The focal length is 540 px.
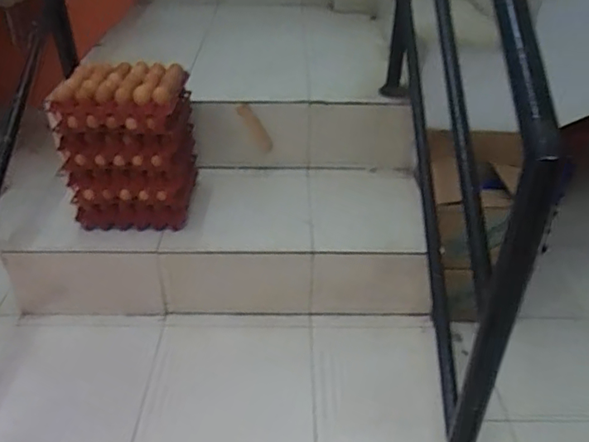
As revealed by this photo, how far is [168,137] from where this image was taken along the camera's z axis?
1284 millimetres

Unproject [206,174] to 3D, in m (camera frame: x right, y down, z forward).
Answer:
(-0.272, -0.144, 1.679)

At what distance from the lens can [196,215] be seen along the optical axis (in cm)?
143.2

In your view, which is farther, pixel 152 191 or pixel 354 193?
pixel 354 193

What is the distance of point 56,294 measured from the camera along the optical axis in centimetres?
150.8

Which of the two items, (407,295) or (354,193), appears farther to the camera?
(354,193)

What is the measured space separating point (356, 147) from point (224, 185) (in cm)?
44.2

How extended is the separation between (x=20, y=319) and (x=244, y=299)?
0.60 meters

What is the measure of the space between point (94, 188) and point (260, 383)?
0.65 m

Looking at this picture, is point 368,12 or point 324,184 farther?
point 368,12

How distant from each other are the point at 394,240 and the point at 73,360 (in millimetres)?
854

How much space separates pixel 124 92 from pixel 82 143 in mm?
180

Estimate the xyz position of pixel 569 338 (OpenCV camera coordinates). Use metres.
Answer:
(0.904, 0.387, 1.778)

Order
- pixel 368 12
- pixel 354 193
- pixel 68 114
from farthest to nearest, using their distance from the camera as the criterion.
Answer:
pixel 368 12 > pixel 354 193 > pixel 68 114

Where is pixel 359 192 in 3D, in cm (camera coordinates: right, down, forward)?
(18.9, -8.3, 158.6)

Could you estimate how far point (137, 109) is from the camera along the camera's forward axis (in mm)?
1261

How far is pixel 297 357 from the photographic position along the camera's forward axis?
1.38m

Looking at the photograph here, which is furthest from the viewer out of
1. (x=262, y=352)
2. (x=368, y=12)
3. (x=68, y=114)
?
(x=368, y=12)

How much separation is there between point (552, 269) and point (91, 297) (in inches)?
61.79

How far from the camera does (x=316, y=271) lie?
1.41 meters

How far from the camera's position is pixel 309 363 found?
4.465 feet

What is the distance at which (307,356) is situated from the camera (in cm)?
137.9

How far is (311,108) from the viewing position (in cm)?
174.0
